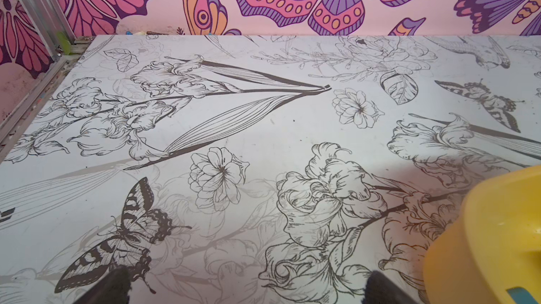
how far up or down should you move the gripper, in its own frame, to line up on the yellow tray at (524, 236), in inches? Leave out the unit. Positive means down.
1.9
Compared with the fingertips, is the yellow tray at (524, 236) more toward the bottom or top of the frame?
top
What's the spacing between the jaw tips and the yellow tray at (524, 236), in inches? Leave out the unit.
8.8
